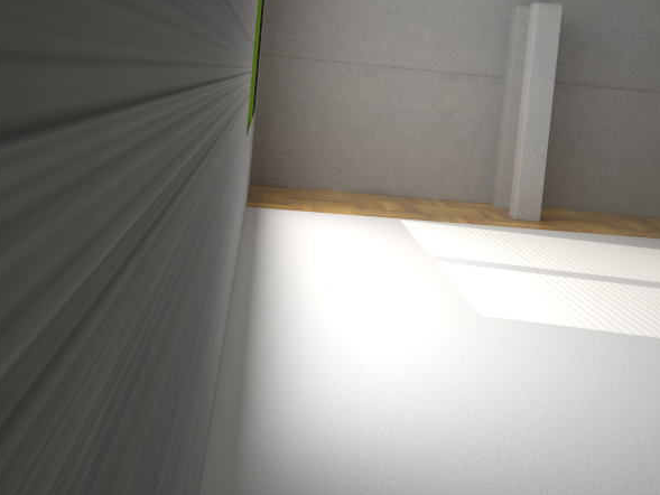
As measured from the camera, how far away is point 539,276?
17.6 feet

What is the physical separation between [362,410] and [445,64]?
5.71 m

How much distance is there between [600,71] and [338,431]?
6.34 metres

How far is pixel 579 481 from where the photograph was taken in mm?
2614

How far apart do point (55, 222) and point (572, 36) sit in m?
8.42

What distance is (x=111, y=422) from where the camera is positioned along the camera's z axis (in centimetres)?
61

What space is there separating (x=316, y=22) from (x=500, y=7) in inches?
62.0

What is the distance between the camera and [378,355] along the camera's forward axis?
11.8ft

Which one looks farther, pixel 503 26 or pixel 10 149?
pixel 503 26

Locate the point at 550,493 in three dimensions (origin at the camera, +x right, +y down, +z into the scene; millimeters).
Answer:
(552, 610, 2523)

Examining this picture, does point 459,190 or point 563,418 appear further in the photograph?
point 459,190

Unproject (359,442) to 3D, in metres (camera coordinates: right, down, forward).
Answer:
(0.08, 0.53, 2.76)

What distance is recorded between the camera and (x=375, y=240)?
19.9 feet

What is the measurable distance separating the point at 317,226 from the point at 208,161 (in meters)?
4.96

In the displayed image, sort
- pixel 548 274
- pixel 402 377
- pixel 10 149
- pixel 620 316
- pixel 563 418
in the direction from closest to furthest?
pixel 10 149
pixel 563 418
pixel 402 377
pixel 620 316
pixel 548 274

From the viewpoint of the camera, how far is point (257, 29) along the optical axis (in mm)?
5594

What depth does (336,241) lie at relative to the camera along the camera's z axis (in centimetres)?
592

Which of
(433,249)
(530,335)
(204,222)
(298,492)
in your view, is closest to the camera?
(204,222)

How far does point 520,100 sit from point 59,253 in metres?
7.91

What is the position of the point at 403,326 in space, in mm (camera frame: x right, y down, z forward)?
(301, 316, 4051)

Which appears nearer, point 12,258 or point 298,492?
point 12,258

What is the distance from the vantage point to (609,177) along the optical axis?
337 inches

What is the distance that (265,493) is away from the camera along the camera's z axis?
2.40 m
